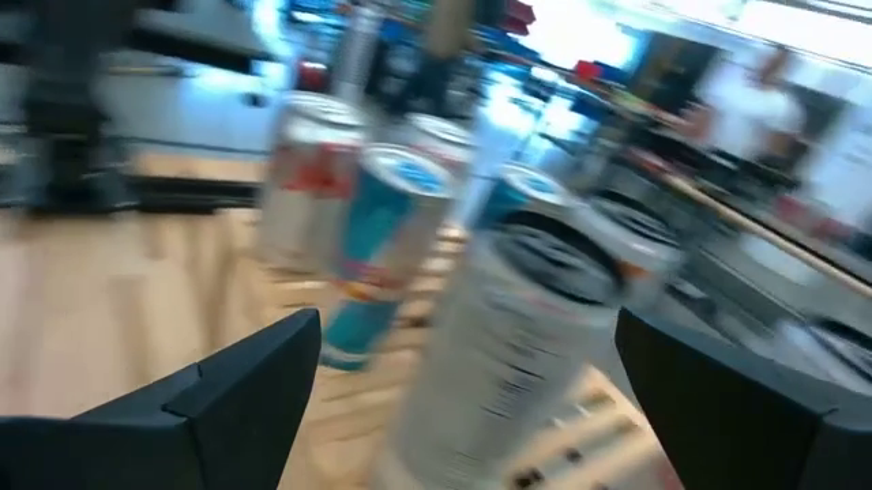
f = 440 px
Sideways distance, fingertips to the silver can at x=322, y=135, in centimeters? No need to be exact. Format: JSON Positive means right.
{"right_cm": -8}

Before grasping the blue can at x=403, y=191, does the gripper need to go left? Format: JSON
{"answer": true}

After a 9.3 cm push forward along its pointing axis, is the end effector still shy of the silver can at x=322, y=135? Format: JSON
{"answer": true}

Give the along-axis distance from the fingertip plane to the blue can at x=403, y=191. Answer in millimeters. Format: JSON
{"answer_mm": 112}

